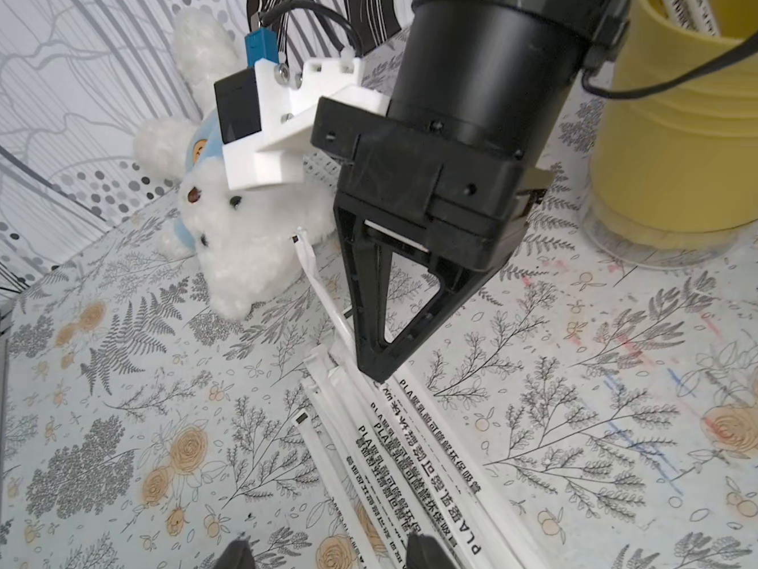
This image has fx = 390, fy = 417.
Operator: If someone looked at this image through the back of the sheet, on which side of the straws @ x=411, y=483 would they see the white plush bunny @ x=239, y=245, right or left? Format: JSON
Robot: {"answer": "right"}
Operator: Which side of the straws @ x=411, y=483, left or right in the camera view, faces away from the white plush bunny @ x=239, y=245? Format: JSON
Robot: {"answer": "right"}
